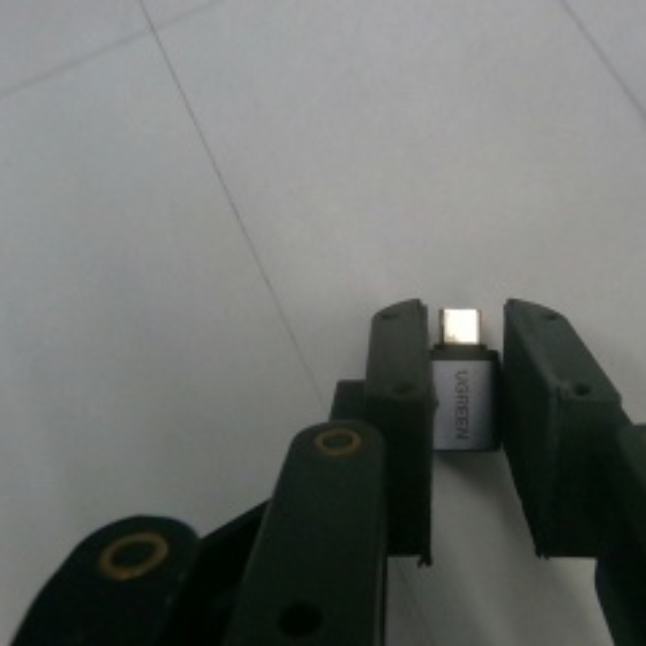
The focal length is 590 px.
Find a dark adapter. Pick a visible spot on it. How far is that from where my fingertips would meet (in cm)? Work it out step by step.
Where the fingertips would meet: at (457, 356), depth ≈ 11.2 cm
Dark adapter: at (464, 364), depth ≈ 9.3 cm
Forward = object depth − fingertip depth = 9.3 − 11.2 = -1.9 cm
Right of the fingertips ≈ 0.0 cm
Down from the fingertips ≈ 0.0 cm
Distance = √(forward² + right² + down²) = √((-1.9)² + 0.0² + 0.0²) = 1.9 cm
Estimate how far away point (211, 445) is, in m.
0.117
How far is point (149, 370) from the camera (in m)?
0.121
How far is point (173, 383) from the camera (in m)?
0.120
